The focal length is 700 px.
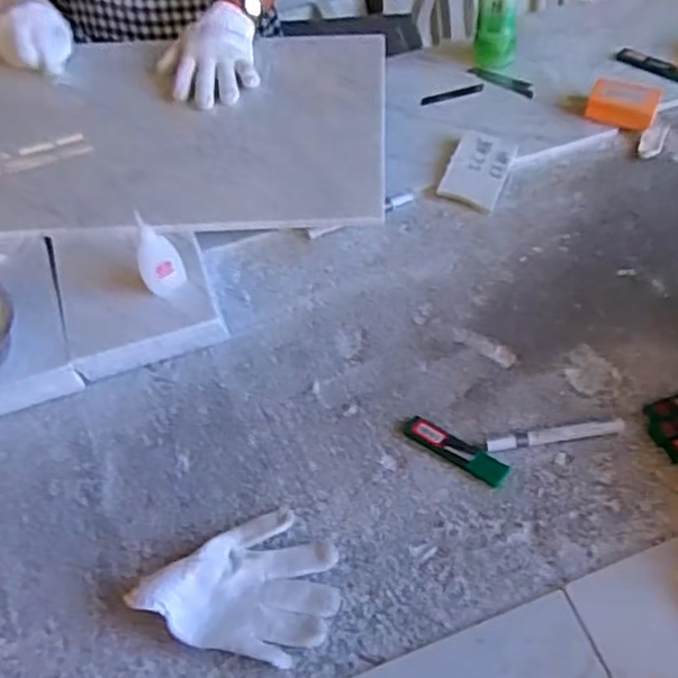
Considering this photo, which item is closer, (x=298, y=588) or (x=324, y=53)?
(x=298, y=588)

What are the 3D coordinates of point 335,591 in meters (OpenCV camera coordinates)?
(-0.004, 0.228, 0.608)

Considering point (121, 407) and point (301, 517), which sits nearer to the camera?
point (301, 517)

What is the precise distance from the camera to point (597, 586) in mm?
571

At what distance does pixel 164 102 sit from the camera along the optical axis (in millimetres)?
1042

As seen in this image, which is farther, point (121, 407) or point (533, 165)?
point (533, 165)

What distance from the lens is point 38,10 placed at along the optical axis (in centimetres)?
110.4

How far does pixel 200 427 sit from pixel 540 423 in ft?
1.166

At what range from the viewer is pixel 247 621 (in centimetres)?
59.4

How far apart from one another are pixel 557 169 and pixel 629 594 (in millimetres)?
600

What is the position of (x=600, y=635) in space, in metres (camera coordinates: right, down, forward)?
(0.223, 0.254, 0.540)

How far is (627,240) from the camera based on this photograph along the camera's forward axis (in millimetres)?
862

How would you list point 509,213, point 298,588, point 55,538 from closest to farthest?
1. point 298,588
2. point 55,538
3. point 509,213

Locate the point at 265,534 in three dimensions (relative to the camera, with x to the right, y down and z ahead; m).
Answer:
(-0.067, 0.184, 0.646)

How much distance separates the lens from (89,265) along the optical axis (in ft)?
2.765

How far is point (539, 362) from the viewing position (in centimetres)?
75.8

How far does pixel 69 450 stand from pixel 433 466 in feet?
1.229

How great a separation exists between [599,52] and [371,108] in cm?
39.9

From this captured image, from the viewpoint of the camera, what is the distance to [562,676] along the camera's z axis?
0.520m

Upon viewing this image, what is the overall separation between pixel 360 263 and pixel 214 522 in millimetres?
365

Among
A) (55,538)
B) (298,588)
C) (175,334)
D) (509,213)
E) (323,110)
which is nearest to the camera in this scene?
(298,588)

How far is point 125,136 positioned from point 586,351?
2.136 ft

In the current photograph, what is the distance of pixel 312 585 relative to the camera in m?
0.614
